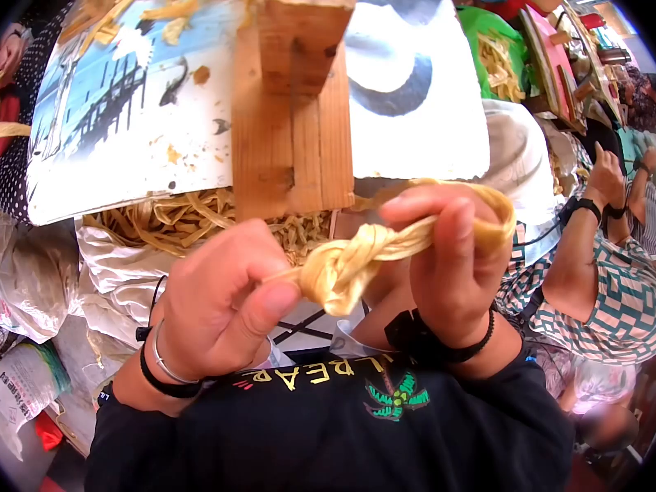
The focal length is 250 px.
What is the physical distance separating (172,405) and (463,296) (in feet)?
0.841

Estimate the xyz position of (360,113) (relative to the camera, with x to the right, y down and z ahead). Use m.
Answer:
(0.030, -0.121, 0.205)

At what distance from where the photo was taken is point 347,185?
179 mm

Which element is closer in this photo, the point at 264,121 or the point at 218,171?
the point at 264,121

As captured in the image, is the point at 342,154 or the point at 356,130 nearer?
the point at 342,154

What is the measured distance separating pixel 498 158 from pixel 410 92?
24.1cm

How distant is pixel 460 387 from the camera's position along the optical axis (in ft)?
0.639

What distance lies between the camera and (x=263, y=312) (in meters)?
0.110

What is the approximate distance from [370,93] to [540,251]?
45.5 cm

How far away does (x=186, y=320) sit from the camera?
103 millimetres

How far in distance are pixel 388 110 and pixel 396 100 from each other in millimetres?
15

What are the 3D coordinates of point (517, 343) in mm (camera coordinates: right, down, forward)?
(233, 117, 224)

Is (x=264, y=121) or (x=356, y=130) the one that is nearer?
(x=264, y=121)

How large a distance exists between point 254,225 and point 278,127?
83mm

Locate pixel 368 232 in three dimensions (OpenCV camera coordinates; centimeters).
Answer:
(1.8, -0.6, 11.0)

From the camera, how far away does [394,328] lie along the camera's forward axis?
22.3cm

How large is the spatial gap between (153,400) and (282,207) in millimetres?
217

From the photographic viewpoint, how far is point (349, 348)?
372 millimetres

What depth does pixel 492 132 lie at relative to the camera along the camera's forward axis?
0.316m

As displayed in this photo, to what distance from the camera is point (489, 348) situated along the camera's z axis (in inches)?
7.52

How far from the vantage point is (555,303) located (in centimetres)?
29.4
